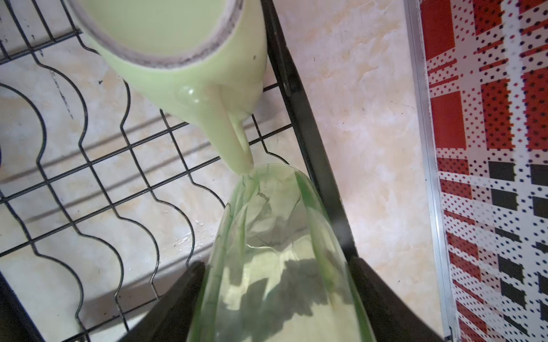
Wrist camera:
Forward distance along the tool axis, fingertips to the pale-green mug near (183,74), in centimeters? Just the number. 2
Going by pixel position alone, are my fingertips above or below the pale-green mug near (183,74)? below
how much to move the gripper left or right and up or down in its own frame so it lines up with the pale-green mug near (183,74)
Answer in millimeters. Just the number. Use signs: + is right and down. [-36, -85]
